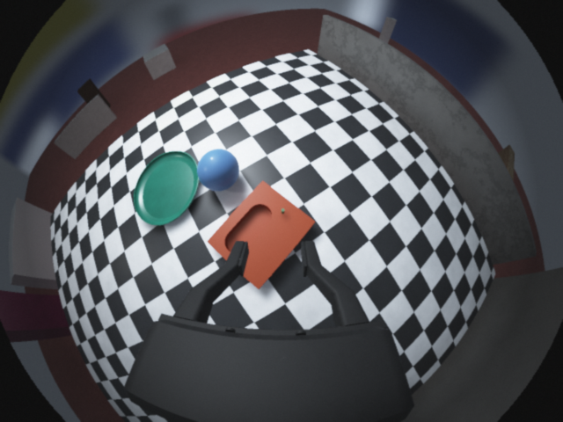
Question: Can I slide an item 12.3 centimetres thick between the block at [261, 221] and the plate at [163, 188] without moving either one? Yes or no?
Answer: No

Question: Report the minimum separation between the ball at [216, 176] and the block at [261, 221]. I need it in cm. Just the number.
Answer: 3.2

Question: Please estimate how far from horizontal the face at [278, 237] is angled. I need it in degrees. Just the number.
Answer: 0

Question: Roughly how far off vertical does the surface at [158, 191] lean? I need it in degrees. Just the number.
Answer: 90

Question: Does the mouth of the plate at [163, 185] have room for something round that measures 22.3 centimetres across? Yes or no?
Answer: No

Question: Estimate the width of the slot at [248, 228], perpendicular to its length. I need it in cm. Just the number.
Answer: 3.6

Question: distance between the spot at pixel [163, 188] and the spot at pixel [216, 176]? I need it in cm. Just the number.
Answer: 14.5

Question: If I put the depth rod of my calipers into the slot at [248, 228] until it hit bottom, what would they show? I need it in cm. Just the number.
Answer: 1.5

